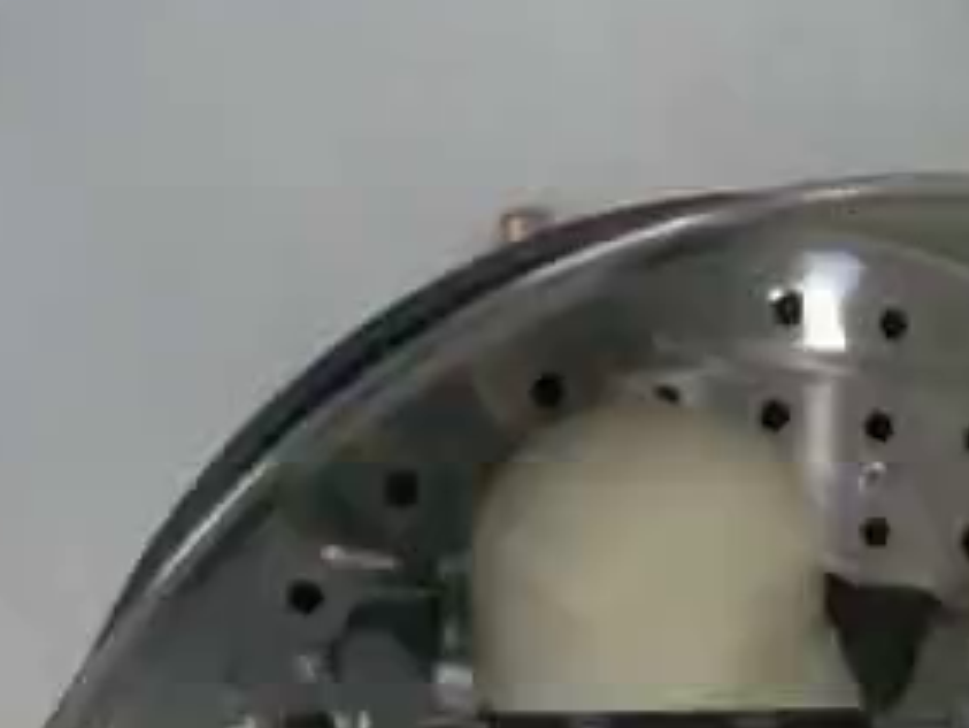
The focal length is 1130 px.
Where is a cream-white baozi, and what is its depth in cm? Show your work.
Location: (646, 553)
Opposite edges: (476, 559), (817, 548)
Apparent size = sqrt((817 - 476)**2 + (559 - 548)**2) = 341 px
Actual size ~ 6.2 cm
Depth = focal length * actual size / apparent size = 1130 * 6.2 / 341 = 20.5 cm
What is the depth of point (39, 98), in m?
0.342
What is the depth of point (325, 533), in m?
0.220
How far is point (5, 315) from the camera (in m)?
0.343
